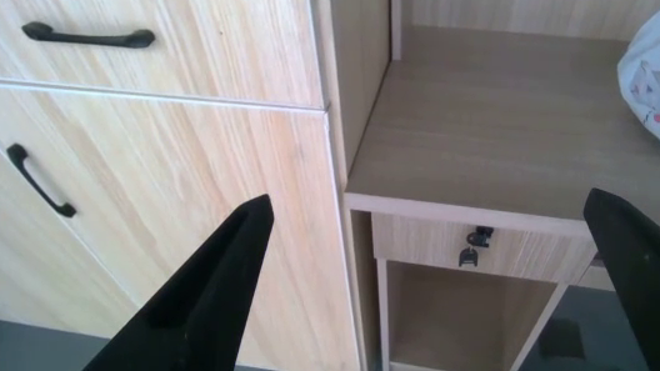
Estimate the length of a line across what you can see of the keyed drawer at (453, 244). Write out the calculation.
Physical span ~ 29.2 cm
Endpoints: (374, 234), (589, 263)
Span in pixels = sqrt((589 - 374)**2 + (263 - 234)**2) = 217 px
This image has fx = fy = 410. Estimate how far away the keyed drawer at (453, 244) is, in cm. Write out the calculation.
Depth = focal length * physical span / span in pixels = 410 * 29.2 / 217 = 55.2 cm
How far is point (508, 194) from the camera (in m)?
0.49
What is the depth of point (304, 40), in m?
0.36
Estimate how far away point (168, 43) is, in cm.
38.2
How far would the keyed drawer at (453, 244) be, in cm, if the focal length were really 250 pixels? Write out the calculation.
Depth = focal length * physical span / span in pixels = 250 * 29.2 / 217 = 33.6 cm
